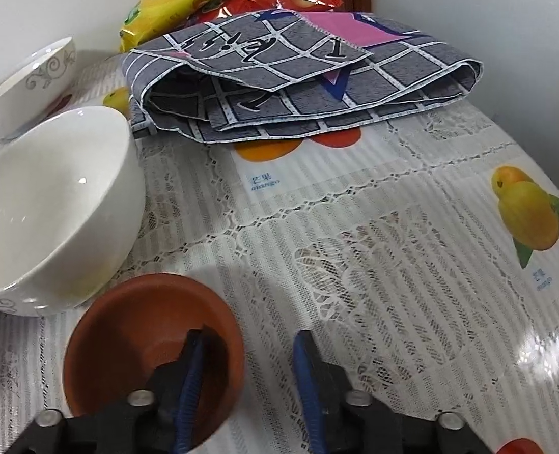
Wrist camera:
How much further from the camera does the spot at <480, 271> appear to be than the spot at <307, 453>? Just about 4.0 centimetres.
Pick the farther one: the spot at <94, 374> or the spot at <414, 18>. I think the spot at <414, 18>.
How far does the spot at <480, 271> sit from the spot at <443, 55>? Roughly 16.0 centimetres.
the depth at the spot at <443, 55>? Estimated at 18.7 centimetres.
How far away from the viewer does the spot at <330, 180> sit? 17.8 centimetres.
